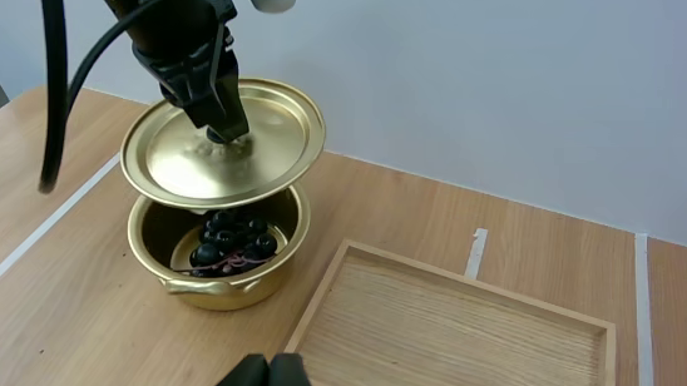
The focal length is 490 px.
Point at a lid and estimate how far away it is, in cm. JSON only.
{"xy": [171, 163], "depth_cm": 40.1}
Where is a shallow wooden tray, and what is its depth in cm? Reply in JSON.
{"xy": [492, 376], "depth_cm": 41.6}
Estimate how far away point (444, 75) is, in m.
0.489
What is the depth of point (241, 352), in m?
0.438
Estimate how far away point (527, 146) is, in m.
0.512
